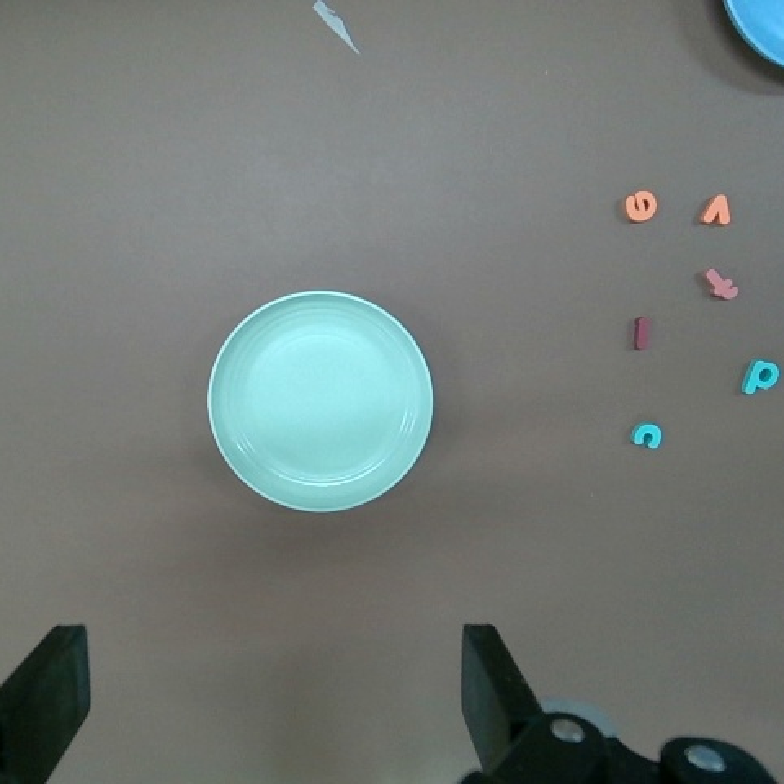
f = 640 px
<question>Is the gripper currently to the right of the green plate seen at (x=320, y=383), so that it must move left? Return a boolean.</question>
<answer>False</answer>
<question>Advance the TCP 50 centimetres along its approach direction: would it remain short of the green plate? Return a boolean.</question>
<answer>False</answer>
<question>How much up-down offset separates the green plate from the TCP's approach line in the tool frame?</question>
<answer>You need 4.1 centimetres up.</answer>
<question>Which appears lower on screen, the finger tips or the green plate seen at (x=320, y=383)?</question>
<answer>The finger tips are lower in the photo.</answer>
